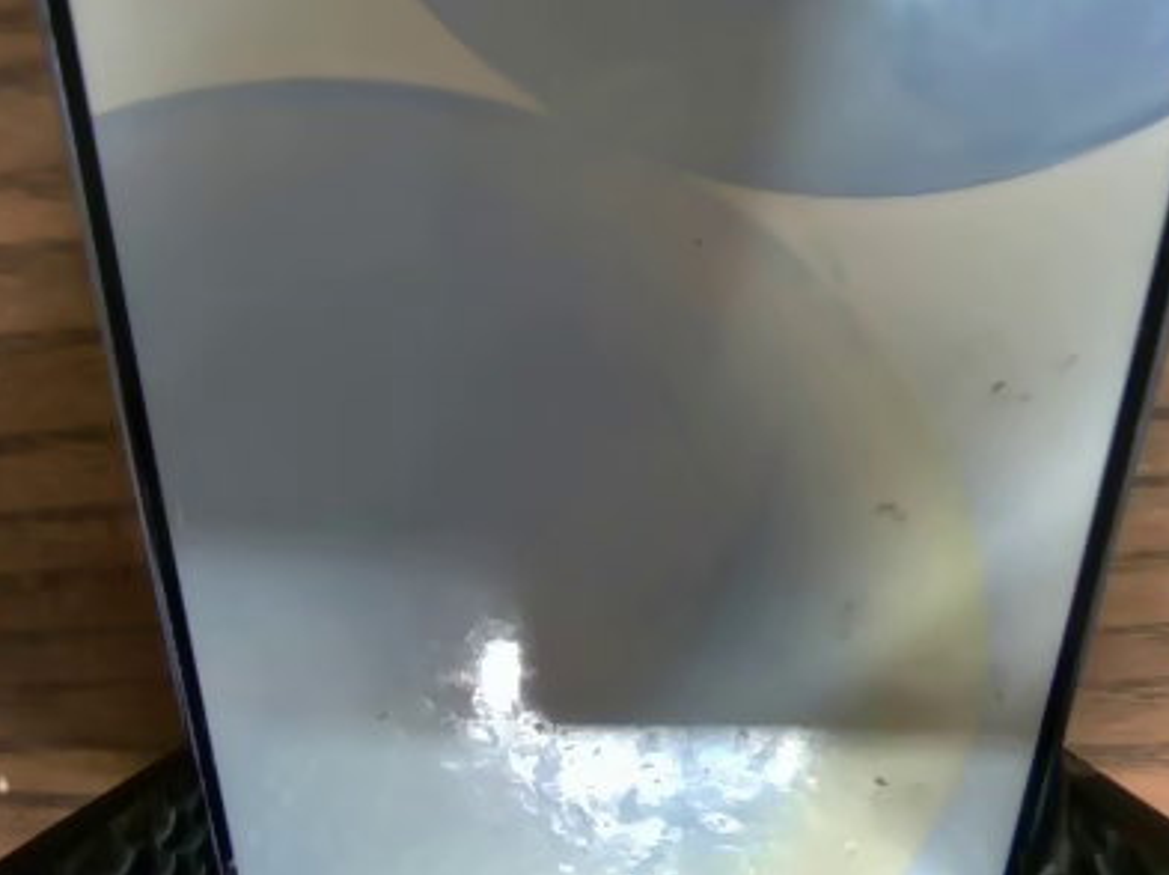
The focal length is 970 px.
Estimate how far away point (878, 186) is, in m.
0.064
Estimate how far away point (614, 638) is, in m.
0.078
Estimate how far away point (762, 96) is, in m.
0.062
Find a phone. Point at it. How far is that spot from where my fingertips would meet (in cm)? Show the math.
Where the fingertips would meet: pixel (575, 806), depth ~ 9.5 cm
Phone: pixel (638, 236), depth ~ 6.6 cm
Forward = object depth - fingertip depth = 6.6 - 9.5 = -2.9 cm
Right of the fingertips ~ 0.5 cm
Down from the fingertips ~ -4.9 cm
Total distance = sqrt(forward**2 + right**2 + down**2) = sqrt((-2.9)**2 + 0.5**2 + (-4.9)**2) = 5.7 cm
